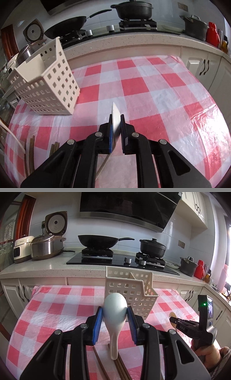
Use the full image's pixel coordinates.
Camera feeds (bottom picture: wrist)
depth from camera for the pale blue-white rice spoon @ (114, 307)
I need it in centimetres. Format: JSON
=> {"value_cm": 11.5}
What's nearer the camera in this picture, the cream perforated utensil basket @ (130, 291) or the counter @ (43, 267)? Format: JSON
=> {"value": "cream perforated utensil basket"}
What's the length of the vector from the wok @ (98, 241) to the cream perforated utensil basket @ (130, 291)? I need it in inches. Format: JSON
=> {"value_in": 17.1}
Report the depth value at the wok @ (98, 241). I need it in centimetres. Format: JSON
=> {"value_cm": 49.4}
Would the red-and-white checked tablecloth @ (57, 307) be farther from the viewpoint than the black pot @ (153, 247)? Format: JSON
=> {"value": false}
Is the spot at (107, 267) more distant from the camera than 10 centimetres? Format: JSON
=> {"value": true}
